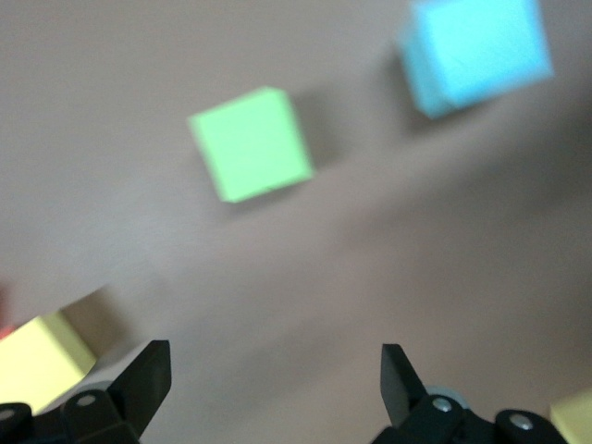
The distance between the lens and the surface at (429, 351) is 31.2 cm.
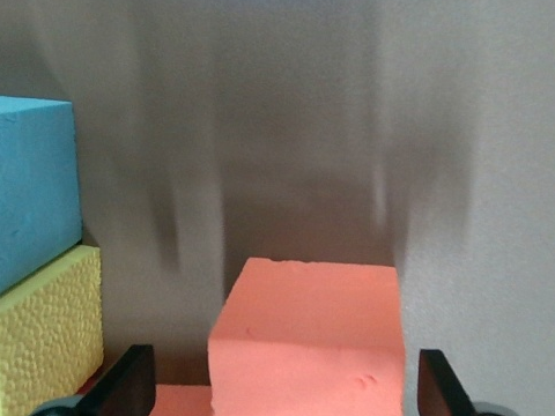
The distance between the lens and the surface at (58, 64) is 17.9 cm.
